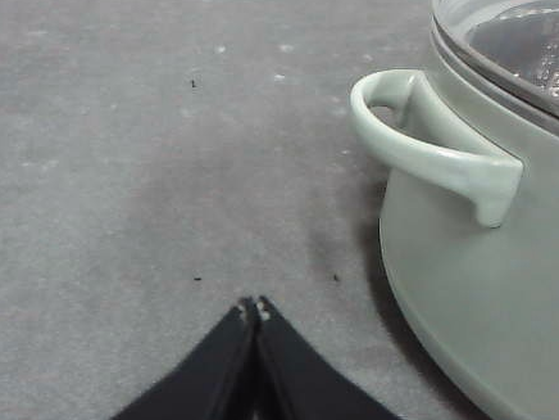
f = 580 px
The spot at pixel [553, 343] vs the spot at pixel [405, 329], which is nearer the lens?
spot at pixel [553, 343]
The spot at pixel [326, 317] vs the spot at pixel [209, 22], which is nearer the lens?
spot at pixel [326, 317]
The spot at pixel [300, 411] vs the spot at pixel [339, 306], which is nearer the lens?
spot at pixel [300, 411]
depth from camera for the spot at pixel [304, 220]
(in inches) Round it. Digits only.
14
